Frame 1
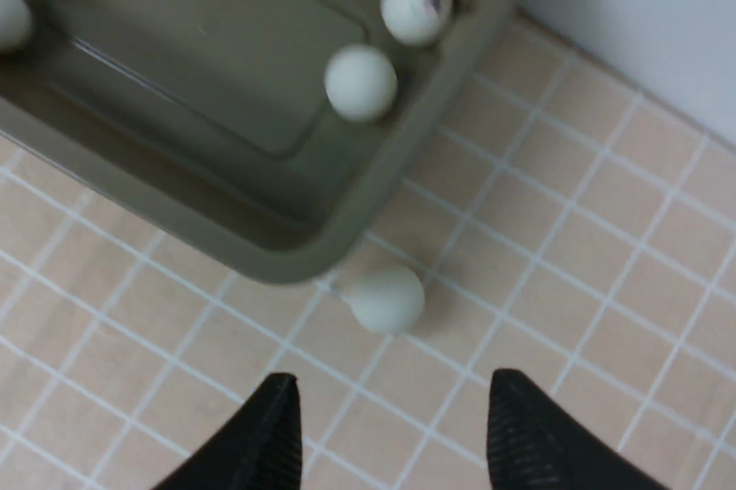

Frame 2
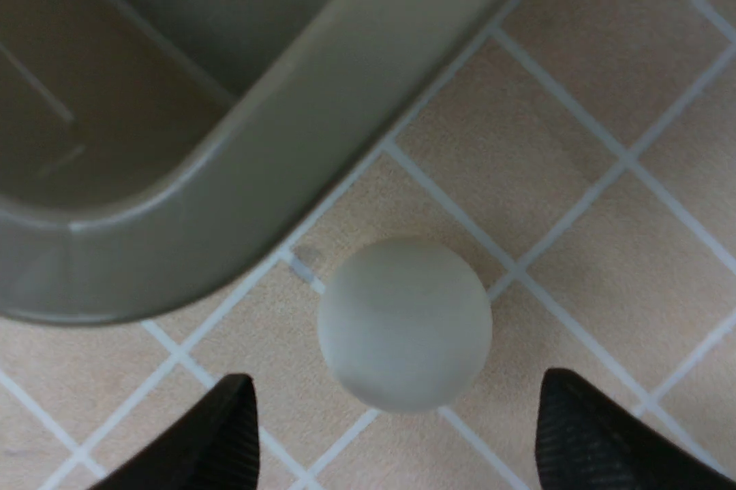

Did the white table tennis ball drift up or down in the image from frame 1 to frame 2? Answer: Down.
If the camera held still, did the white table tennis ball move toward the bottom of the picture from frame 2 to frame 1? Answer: No.
